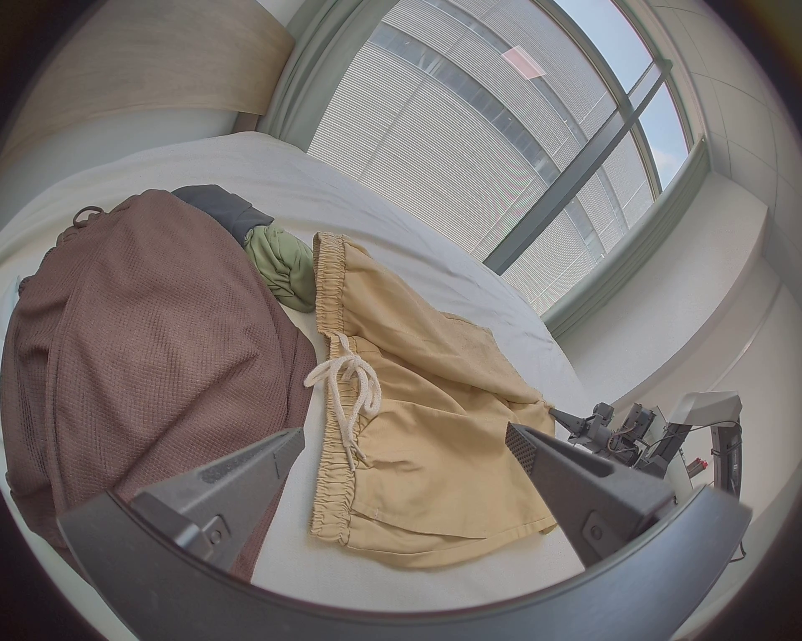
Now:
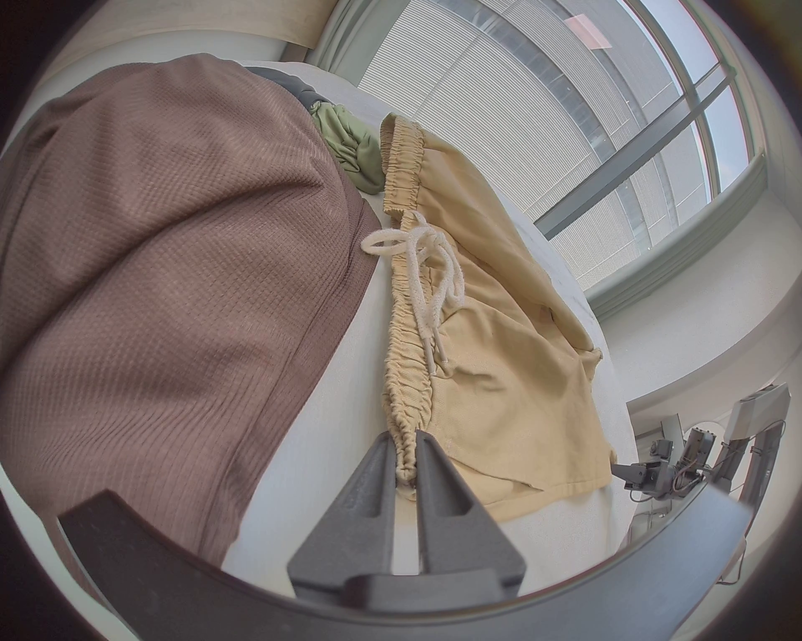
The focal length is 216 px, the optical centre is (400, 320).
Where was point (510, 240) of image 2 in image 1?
[424, 346]
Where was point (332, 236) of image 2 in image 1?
[270, 395]
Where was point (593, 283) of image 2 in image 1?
[552, 302]
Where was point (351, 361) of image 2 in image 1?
[298, 479]
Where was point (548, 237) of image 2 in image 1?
[503, 268]
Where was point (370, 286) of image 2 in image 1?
[307, 416]
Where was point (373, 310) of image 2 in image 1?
[311, 436]
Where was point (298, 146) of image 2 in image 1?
[233, 315]
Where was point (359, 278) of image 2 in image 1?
[297, 415]
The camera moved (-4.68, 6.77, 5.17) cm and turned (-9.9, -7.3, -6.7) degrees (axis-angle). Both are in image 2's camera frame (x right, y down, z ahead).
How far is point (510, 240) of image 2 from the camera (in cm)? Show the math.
Match in image 1: (424, 346)
Lens distortion: too large to triangulate
Estimated depth ≈ 18.1 cm
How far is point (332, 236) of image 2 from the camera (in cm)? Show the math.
Match in image 1: (270, 395)
Lens distortion: too large to triangulate
Estimated depth ≈ 11.4 cm
